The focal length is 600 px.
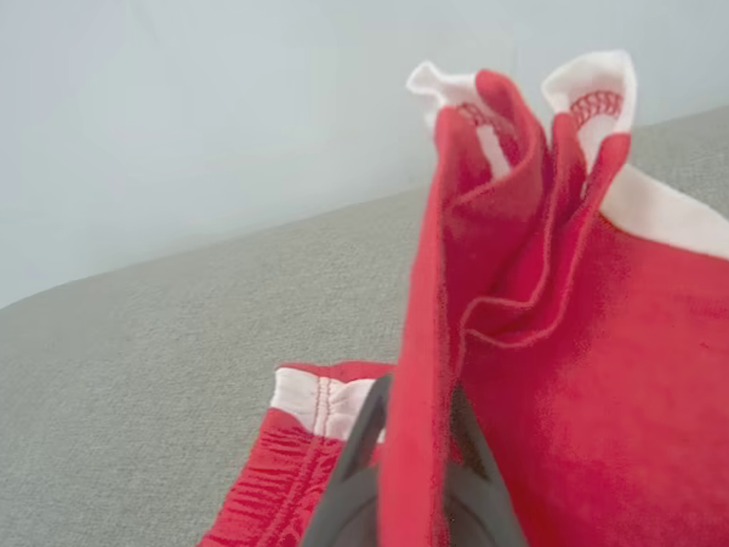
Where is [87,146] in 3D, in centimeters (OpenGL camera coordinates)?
(-26.8, 12.2, -64.5)

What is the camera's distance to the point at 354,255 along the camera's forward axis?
0.342m

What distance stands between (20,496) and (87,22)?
0.405 metres

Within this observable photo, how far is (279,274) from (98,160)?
37.2cm

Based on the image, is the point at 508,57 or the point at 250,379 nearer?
the point at 250,379

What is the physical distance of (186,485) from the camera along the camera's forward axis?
9.93 inches

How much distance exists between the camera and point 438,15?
45.1cm

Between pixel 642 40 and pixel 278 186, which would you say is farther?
pixel 278 186

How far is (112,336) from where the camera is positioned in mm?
421

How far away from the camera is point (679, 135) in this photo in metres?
0.288

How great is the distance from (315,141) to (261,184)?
0.082 metres

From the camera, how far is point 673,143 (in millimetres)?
282

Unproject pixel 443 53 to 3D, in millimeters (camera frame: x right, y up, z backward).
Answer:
(61, 161, -466)

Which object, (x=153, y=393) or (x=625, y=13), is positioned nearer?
(x=153, y=393)

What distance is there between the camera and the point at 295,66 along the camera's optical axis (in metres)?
0.515

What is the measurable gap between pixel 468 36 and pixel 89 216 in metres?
0.472

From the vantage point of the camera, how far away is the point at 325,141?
0.547 meters

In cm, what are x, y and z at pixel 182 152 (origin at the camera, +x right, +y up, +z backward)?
(-16.8, 11.1, -60.9)

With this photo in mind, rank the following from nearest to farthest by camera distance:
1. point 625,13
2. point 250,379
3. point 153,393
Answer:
point 250,379 < point 153,393 < point 625,13

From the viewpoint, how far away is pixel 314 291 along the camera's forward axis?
329 mm

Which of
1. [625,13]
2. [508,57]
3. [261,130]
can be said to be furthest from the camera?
[261,130]

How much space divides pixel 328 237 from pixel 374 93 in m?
0.174

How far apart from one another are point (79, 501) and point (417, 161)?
0.362 meters
